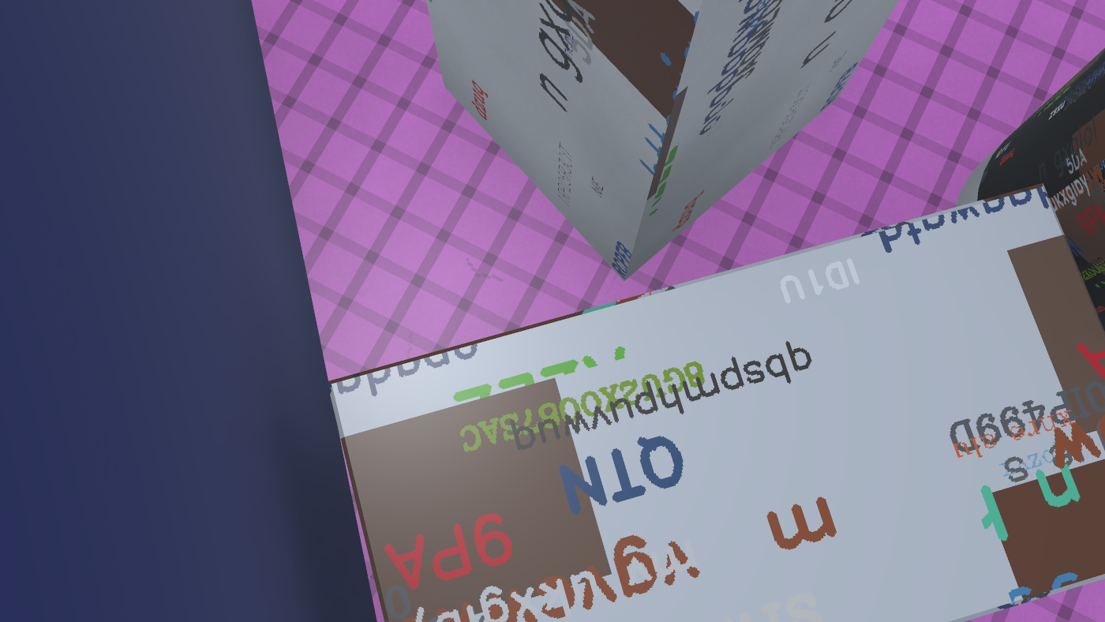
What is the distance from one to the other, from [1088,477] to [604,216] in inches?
4.20

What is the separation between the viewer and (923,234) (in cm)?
18.5

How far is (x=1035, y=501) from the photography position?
0.175 metres

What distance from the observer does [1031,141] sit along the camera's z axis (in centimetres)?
22.2

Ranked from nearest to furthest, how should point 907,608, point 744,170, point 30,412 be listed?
point 30,412 → point 907,608 → point 744,170

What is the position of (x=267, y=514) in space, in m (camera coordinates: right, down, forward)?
(-0.044, 0.031, 0.164)

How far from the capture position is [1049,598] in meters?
0.241

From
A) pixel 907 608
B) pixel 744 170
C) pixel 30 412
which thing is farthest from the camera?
pixel 744 170

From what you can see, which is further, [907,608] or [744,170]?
[744,170]

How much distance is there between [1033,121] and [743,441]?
10.7 cm

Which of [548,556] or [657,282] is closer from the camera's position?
[548,556]

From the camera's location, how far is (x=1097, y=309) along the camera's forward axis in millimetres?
226

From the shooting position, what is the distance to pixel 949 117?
0.269 m

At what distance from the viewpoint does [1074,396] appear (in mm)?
179

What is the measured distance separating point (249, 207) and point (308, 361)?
4.0 centimetres

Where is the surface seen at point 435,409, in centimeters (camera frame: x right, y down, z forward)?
(-2.0, 1.6, 17.8)

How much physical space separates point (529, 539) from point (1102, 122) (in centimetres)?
12.6

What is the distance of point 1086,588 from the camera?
0.242 meters

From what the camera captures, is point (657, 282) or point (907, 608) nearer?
point (907, 608)

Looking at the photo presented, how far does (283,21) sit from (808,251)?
6.23 inches

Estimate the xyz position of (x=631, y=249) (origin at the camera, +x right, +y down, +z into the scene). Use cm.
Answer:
(1.7, -1.4, 23.2)

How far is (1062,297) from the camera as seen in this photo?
0.183 meters

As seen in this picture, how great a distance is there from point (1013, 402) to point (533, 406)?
0.081m
